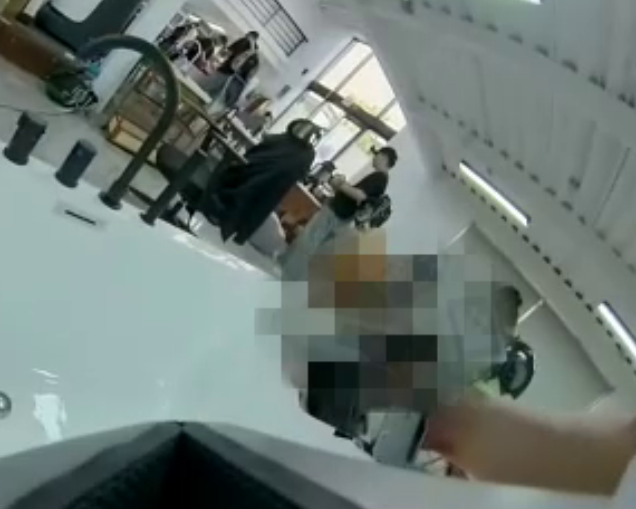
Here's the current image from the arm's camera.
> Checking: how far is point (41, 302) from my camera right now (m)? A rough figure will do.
0.50 m.
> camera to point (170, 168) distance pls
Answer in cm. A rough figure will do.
149 cm.
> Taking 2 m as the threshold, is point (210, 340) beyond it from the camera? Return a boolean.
False
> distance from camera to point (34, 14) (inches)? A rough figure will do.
67 in.
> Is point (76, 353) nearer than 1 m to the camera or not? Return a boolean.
True
